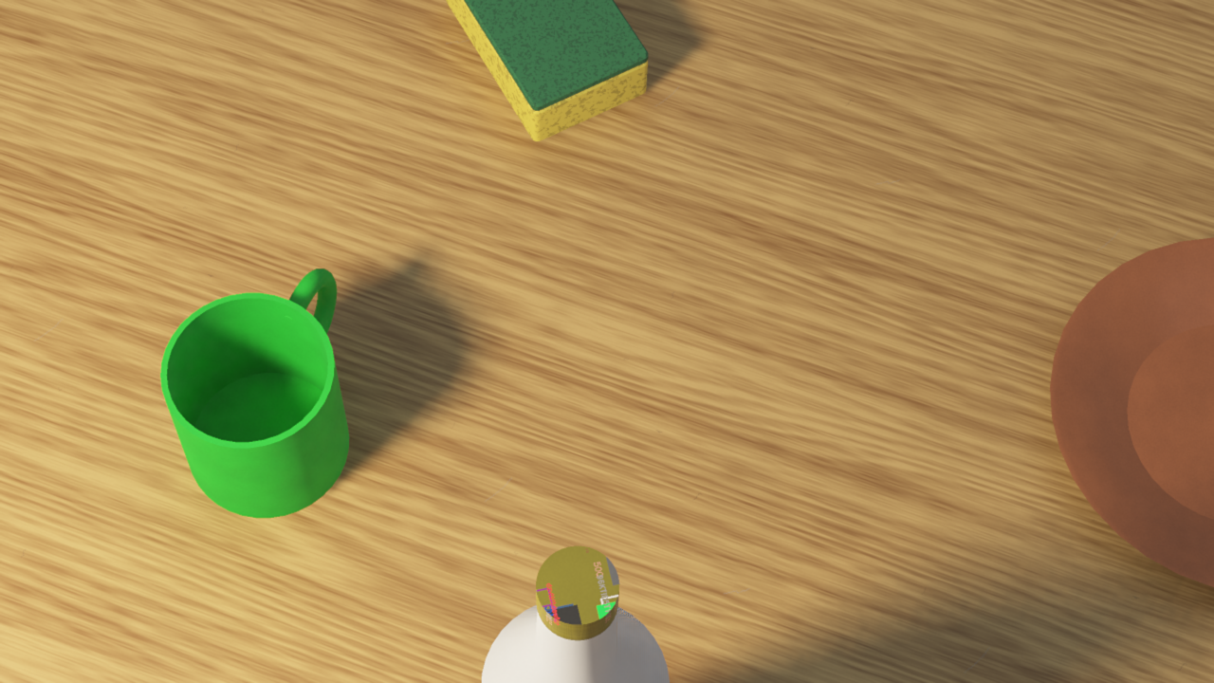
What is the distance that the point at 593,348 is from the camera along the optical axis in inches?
46.78

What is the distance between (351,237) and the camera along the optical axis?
1.215m

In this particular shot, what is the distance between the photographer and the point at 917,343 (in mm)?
1193

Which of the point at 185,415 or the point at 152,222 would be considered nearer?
the point at 185,415

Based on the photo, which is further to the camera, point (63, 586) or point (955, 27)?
point (955, 27)

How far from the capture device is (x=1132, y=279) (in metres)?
1.193

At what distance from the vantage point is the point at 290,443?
107.4 centimetres

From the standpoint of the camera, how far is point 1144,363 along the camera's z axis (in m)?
1.186

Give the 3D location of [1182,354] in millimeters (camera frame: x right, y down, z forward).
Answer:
(302, 7, 1189)

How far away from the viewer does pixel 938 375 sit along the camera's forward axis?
1185mm

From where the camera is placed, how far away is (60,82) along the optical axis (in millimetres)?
1256

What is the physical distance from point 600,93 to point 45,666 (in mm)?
419

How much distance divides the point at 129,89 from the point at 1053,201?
0.512 meters

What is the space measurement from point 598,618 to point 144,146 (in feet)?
1.776

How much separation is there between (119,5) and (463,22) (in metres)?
0.195

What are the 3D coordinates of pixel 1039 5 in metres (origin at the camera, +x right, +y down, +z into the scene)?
(0.247, -0.192, 1.292)
